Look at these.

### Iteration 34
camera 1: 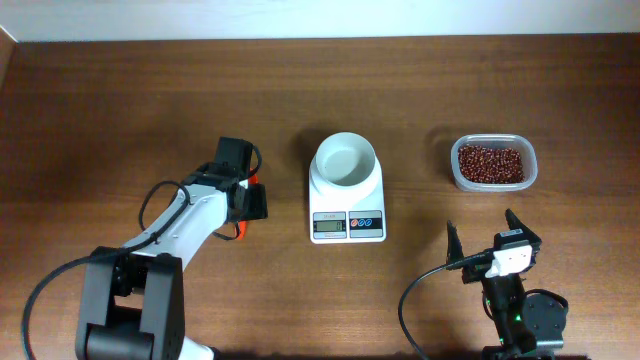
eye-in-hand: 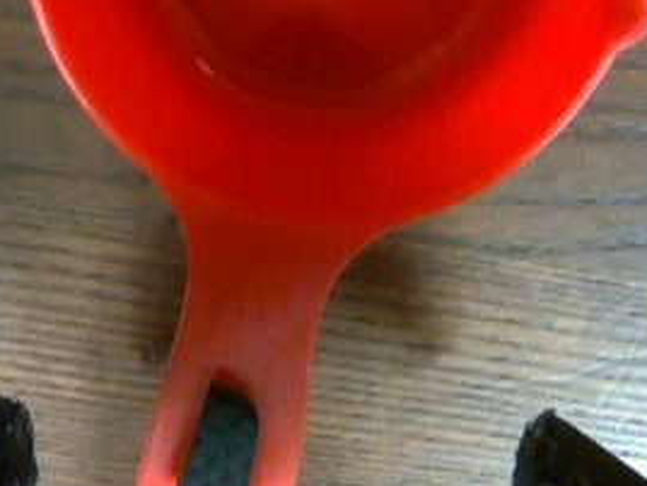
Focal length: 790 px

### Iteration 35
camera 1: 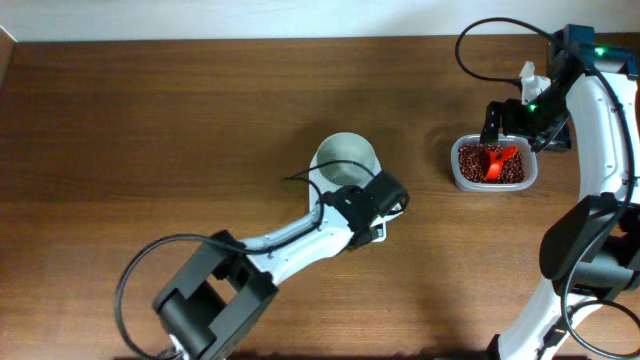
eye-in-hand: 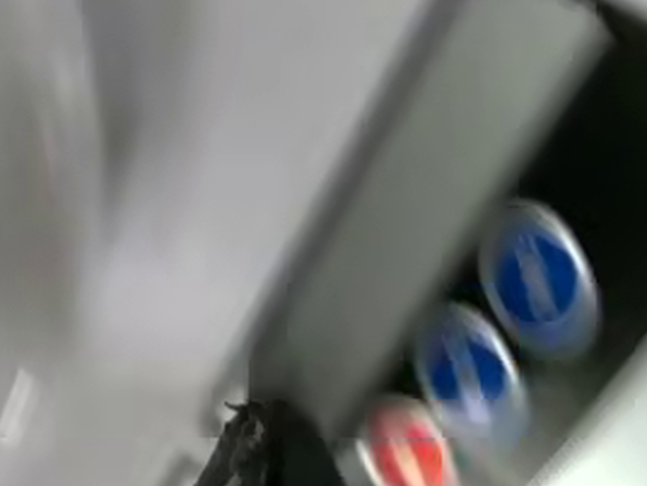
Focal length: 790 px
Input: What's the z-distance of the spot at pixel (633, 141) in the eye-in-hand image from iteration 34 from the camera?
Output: 0.107 m
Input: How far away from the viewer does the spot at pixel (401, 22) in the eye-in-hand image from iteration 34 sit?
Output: 0.099 m
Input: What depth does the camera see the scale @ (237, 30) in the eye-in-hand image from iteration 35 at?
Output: 0.084 m
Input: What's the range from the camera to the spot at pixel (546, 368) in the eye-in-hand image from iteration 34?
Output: 0.116 m
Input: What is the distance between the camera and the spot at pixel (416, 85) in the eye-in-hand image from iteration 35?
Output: 0.082 m
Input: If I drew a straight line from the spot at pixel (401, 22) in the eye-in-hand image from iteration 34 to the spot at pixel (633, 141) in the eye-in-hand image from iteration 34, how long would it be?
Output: 0.036 m
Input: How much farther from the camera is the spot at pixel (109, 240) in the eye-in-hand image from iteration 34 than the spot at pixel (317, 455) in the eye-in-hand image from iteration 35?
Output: 0.028 m
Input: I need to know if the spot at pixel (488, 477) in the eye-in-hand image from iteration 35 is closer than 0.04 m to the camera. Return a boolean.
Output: false
